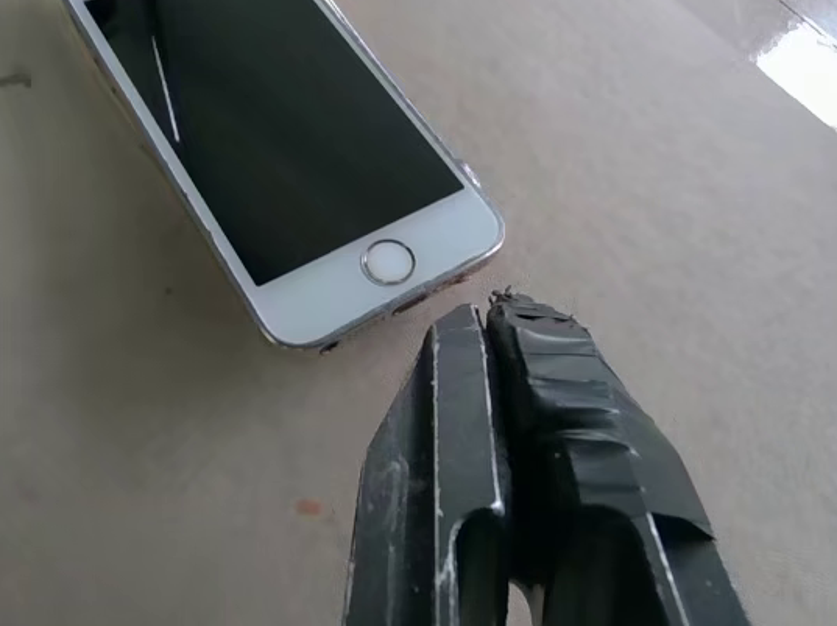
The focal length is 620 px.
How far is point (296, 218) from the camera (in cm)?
13.0
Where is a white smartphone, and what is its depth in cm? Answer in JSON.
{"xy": [334, 209], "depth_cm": 13.3}
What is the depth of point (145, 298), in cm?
12.7
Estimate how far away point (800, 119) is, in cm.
18.9
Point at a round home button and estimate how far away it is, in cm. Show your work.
Position in the image: (387, 263)
Opposite edges: (362, 262), (413, 262)
Apparent size = 413 − 362 = 51 px
True size ≈ 1.1 cm
Depth = focal length × true size ÷ apparent size = 620 × 1.1 ÷ 51 = 13.4 cm
